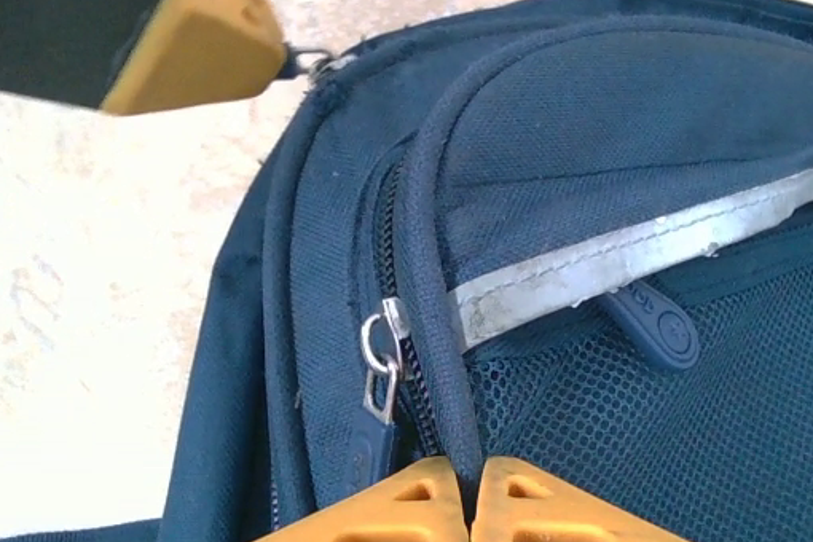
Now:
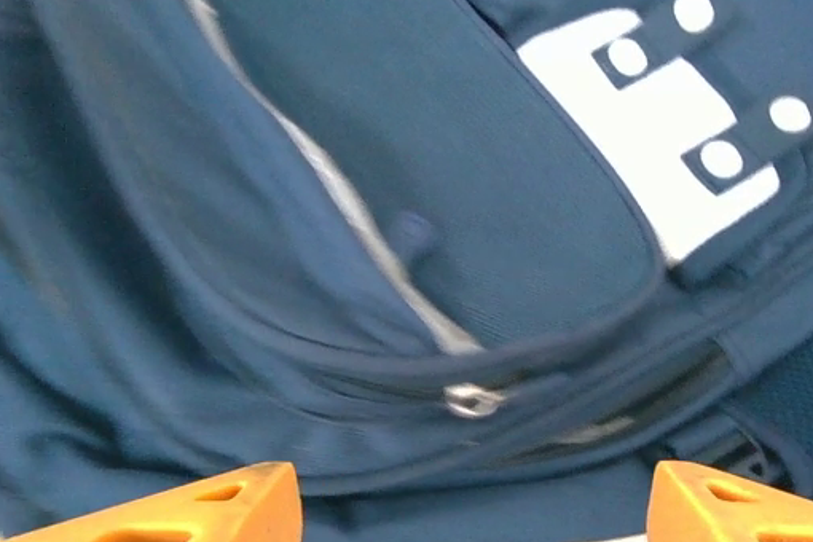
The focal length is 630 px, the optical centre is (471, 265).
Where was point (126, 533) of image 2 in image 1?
on the gripper
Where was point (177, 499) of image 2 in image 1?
on the gripper
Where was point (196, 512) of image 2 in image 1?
on the gripper
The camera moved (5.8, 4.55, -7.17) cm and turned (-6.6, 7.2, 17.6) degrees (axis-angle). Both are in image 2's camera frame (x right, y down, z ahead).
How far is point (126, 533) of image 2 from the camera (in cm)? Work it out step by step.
In image 1: it moves with the camera, so can't triangulate
Depth ≈ 7.2 cm
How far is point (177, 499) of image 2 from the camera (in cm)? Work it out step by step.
In image 1: it moves with the camera, so can't triangulate
Depth ≈ 7.8 cm
